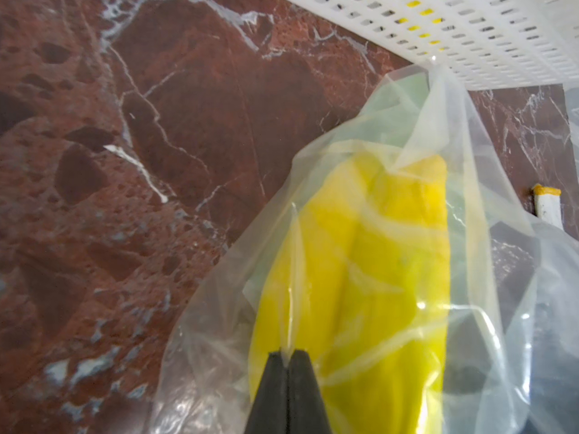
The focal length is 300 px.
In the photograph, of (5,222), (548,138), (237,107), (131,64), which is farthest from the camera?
(548,138)

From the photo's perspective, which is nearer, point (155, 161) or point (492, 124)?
point (155, 161)

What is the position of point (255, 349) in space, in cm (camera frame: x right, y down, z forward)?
(-1.1, 4.1, 10.6)

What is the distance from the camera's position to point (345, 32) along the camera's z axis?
0.179 metres

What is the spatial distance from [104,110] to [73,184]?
0.027 m

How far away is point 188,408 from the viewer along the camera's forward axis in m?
0.117

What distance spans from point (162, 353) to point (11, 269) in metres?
0.053

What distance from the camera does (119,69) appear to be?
10.8cm

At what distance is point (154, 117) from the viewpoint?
0.114m

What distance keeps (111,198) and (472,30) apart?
190 mm

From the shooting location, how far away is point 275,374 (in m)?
0.085

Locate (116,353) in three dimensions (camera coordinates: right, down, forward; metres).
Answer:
(-0.058, 0.042, 0.105)

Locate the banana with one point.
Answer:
[373,276]

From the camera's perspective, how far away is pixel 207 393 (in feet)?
0.398

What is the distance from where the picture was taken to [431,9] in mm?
141

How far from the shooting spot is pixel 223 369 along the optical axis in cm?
12.4

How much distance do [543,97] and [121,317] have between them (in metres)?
0.518

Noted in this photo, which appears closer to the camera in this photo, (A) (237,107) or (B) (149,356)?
(B) (149,356)
